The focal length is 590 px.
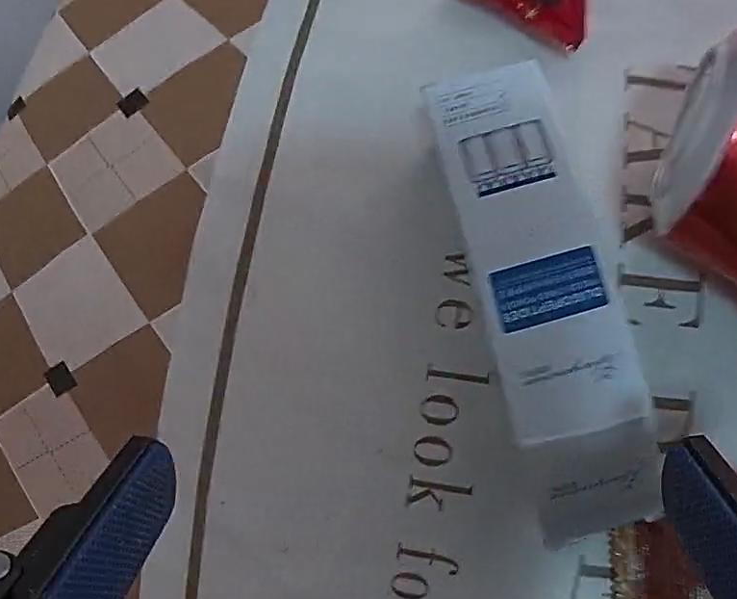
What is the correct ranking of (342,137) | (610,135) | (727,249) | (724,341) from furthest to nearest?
(342,137) → (610,135) → (724,341) → (727,249)

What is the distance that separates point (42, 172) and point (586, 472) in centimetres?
24.8

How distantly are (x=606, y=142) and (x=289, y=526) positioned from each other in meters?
0.161

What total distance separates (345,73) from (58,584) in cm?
18.8

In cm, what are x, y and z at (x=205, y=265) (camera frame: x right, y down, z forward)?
(-5.8, -1.2, 20.4)

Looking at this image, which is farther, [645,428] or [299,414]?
[299,414]

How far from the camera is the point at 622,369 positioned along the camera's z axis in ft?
0.433

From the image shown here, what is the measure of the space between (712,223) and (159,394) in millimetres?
182

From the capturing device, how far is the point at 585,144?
17.9 cm

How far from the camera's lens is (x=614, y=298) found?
0.444 ft

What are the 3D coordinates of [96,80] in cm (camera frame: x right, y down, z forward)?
(-12.8, -9.9, 24.0)

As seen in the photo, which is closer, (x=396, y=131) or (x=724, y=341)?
(x=724, y=341)

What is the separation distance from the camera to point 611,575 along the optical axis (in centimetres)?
15.1

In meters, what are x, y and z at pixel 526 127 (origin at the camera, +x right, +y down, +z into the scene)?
(0.042, -0.046, 0.150)

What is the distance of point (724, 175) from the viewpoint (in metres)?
0.117

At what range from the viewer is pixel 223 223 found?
206 mm

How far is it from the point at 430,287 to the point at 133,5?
0.204 meters

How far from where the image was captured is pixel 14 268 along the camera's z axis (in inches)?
9.06

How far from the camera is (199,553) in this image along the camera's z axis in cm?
18.4

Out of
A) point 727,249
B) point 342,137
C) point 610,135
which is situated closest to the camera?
point 727,249

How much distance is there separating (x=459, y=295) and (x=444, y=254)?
0.046 feet

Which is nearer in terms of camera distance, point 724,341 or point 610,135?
point 724,341

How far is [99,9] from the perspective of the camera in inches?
9.93
